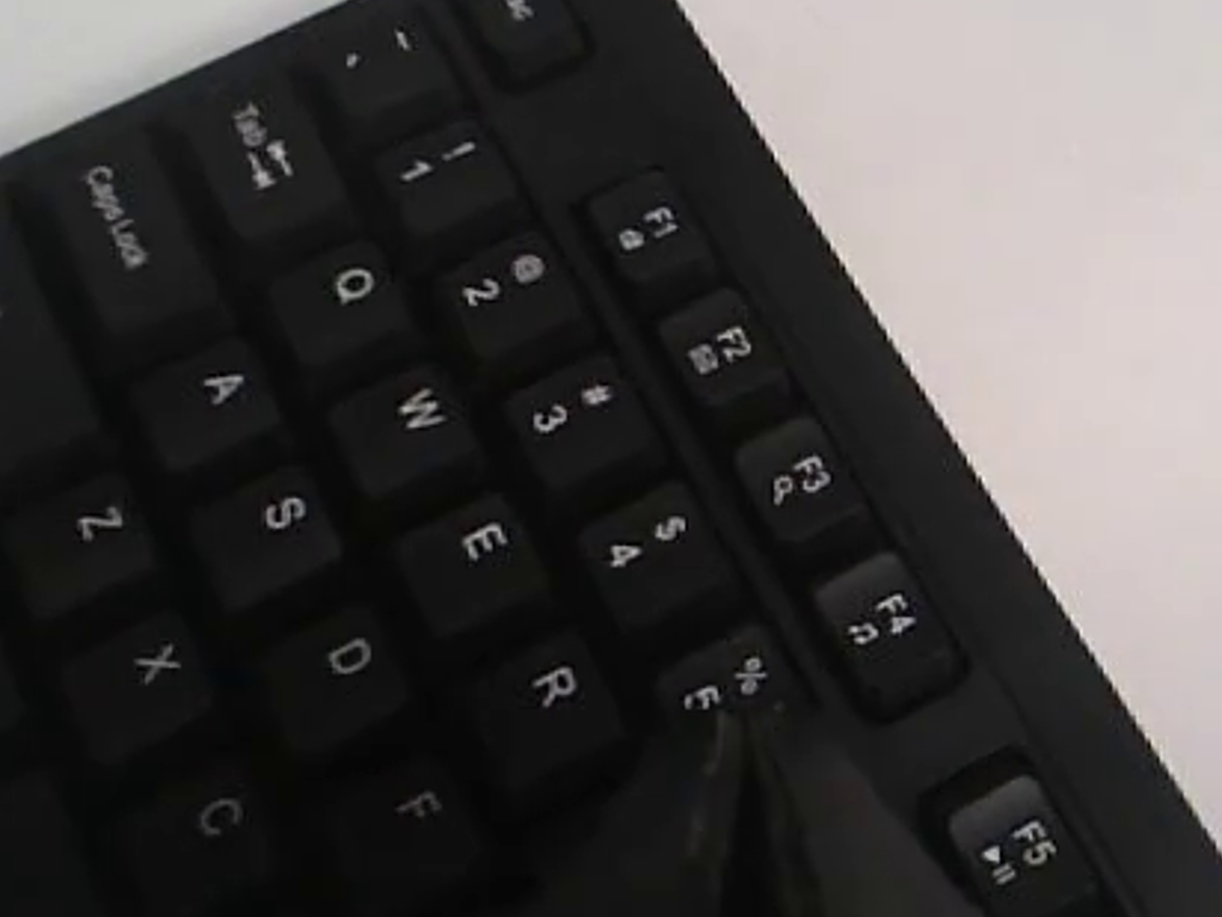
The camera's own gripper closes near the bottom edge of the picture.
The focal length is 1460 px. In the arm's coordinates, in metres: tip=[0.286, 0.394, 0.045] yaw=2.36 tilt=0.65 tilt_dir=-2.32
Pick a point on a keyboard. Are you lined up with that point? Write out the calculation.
Keyboard: at (387, 422)
Spot straight below the gripper: (737, 904)
Gap right in the picture ≈ -0.044 m
Gap up in the picture ≈ 0.055 m
Picture right, in the arm's axes = (cos(yaw), sin(yaw)) = (cos(2.36), sin(2.36)) = (-0.710, 0.704)
Picture up, in the arm's axes = (-sin(yaw), cos(yaw)) = (-0.704, -0.710)
Move = gap right × picture right + gap up × picture up = -0.044 × (-0.710, 0.704) + 0.055 × (-0.704, -0.710) = (-0.007, -0.070) m
Target = tip + move = (0.286, 0.394) + (-0.007, -0.070) = (0.279, 0.324) m
Distance to move = √((-0.007)² + (-0.070)²) = 0.070 m
Lined up (within 0.02 m)? 0.070 ≥ 0.02, so no
